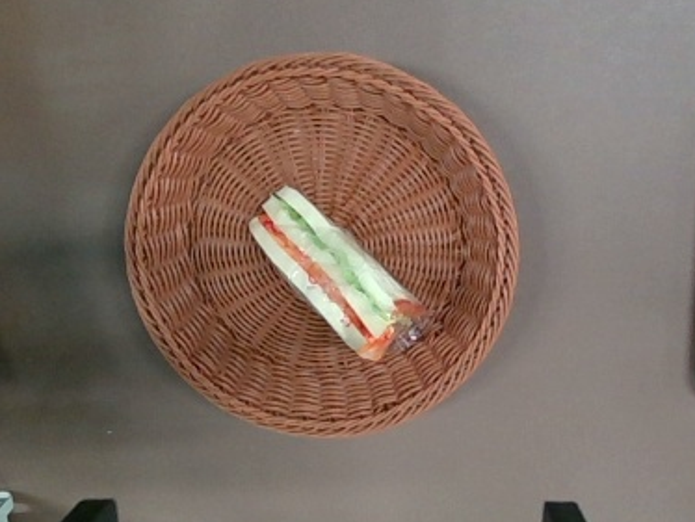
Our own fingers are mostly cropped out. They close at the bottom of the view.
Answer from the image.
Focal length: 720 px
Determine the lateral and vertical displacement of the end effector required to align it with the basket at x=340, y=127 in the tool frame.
0.023 m to the left, 0.103 m up
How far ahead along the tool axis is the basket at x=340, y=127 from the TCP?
0.410 m
